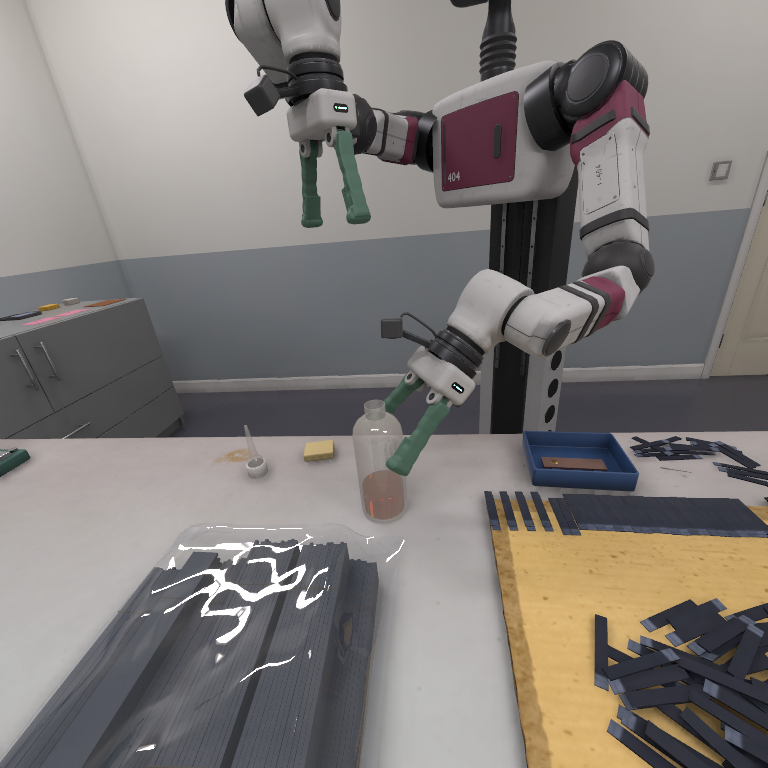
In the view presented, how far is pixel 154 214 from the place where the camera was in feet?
7.604

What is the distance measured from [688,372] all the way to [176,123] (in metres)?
3.470

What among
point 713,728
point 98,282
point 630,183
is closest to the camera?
point 713,728

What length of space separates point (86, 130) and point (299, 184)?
4.262ft

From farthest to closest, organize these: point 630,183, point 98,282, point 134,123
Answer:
point 98,282
point 134,123
point 630,183

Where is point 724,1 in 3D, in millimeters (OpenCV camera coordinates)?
(1544, -1734, 1656)

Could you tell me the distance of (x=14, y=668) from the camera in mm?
345

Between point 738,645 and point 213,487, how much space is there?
2.032 ft

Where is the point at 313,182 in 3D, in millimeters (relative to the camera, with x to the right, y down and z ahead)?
(-94, -270, 489)

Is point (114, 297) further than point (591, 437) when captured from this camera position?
Yes

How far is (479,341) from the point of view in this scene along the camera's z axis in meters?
0.409

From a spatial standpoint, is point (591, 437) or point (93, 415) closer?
point (591, 437)

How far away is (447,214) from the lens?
2139 millimetres

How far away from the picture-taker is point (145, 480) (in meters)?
0.599

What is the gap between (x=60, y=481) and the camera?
61.6 cm

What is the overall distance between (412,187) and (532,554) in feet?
7.048

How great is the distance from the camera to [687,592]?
351 millimetres

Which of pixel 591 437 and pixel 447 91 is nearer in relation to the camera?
pixel 591 437

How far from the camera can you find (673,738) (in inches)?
10.11

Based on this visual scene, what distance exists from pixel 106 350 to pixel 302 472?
5.714ft

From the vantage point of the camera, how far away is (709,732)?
25.3cm

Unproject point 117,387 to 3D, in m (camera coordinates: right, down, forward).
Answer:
(-1.343, 0.018, 1.840)

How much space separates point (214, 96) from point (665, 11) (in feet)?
7.437
